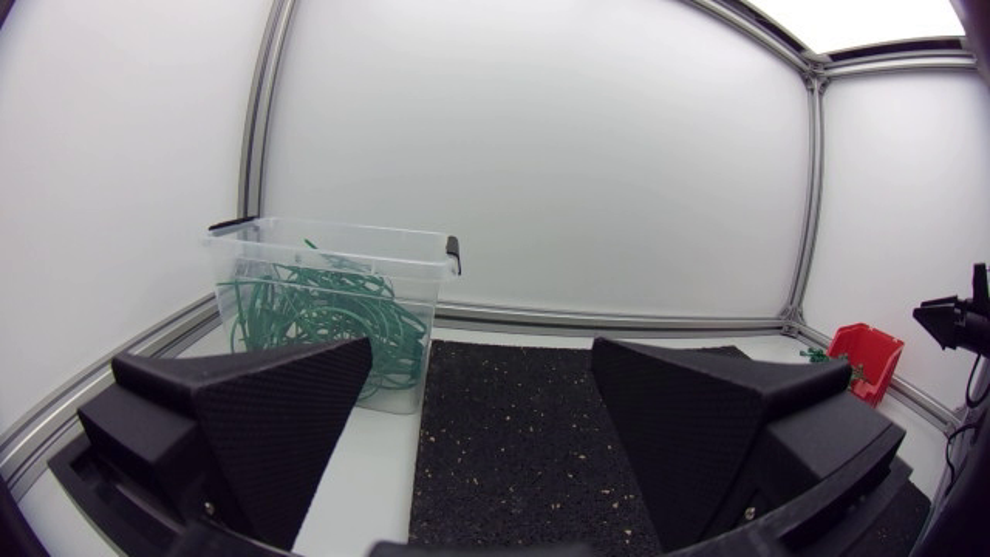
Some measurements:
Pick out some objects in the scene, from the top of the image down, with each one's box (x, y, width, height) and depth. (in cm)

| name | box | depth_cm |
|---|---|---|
| clear plastic bin | [204, 218, 257, 195] | 29.6 |
| green cable | [218, 255, 209, 146] | 30.5 |
| black speckled rubber mat | [410, 342, 251, 213] | 29.9 |

